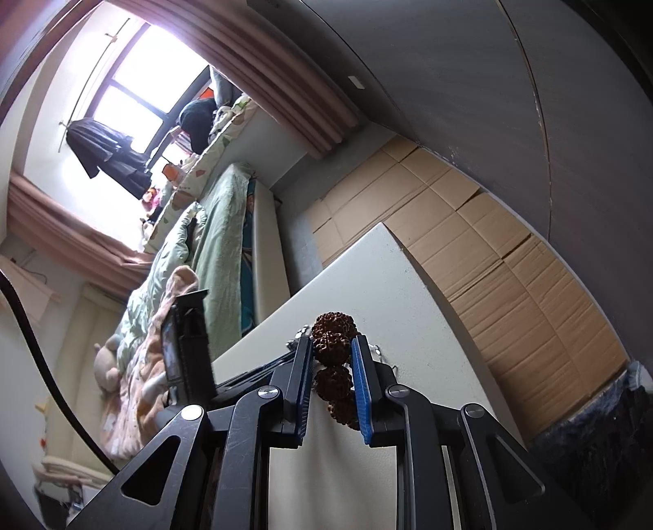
How far is the spot at 216,318 from me, looking through this camera? Roughly is fine. Reply in plain English.
Somewhere near 58 centimetres.
I'm trying to figure out how much farther back the spot at 131,205 is than the spot at 272,464. Any idea? Roughly is fine. Reply in plain English.
Looks like 166 centimetres.
Give me the range from the camera to the spot at 296,397. Roughly is fine. Reply in plain English.
It's about 8 centimetres away.
Of the spot at 449,420 and the spot at 477,120, which is a longer way from the camera? Reply in plain English.
My answer is the spot at 477,120.
Estimate the distance between the camera and the spot at 545,273. Roughly is fine. Reply in plain English.
It's about 46 centimetres away.
How far are the spot at 296,397 and the spot at 449,420 from each other? Roughly is fine. Reply in plain English.
roughly 5 centimetres
What's the length of the vector from the spot at 545,273 to the spot at 131,205? Roughly is fine. Reply in plain English.
About 304 centimetres.
Distance of the spot at 477,120 relative to the spot at 272,464? Roughly is fine. Reply in plain English.
That's roughly 76 centimetres.
